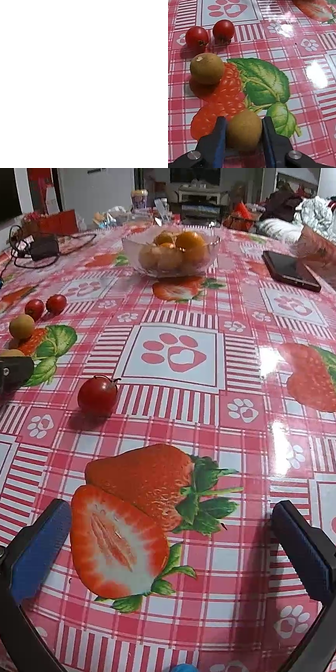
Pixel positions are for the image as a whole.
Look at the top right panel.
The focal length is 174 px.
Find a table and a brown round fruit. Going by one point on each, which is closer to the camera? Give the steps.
Table: pixel (304, 44), depth: about 16.9 cm
Brown round fruit: pixel (243, 133), depth: about 10.3 cm
Compare the depths: 10.3 < 16.9
Closer to the camera: brown round fruit
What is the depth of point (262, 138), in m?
0.111
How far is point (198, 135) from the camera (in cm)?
12.3
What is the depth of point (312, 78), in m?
0.148
